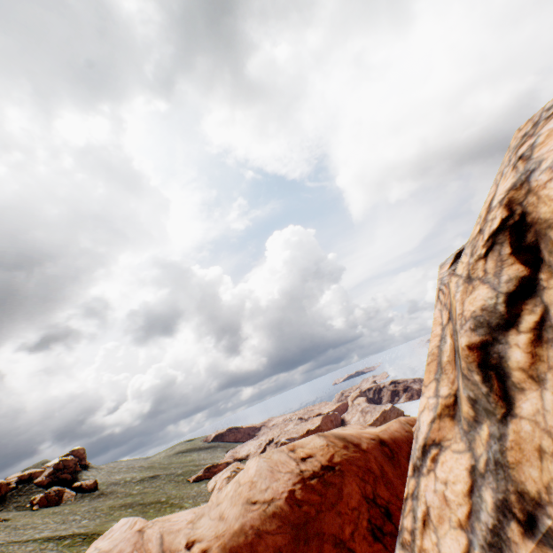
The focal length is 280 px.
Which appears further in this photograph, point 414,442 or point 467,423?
point 414,442

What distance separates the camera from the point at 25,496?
66.3 m

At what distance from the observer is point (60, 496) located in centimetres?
6622

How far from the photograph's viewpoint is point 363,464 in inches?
458

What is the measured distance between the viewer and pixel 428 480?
605cm

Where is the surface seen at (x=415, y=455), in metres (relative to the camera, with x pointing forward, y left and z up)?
(6.74, -3.29, -4.27)

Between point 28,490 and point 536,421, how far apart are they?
4045 inches

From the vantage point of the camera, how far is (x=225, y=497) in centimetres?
1199

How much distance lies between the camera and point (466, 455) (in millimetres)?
5398

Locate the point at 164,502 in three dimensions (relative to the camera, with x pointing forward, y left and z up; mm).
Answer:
(62158, 24654, -49769)

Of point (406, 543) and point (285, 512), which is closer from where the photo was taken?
point (406, 543)

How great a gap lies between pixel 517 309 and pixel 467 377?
157cm

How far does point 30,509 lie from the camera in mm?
62081

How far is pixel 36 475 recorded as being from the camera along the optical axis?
72304 millimetres

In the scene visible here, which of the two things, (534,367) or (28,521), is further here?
(28,521)

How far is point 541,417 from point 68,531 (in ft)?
228

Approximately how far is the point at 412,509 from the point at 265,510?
659cm

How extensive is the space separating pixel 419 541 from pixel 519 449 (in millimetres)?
3054

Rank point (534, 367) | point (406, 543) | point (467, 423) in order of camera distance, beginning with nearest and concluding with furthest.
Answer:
point (534, 367)
point (467, 423)
point (406, 543)

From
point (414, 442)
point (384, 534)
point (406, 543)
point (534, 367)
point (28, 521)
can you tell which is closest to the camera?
point (534, 367)

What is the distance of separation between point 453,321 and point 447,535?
4.12 m

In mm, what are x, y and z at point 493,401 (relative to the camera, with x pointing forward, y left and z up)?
(5083, -3871, -2245)

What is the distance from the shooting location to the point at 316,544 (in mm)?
9671
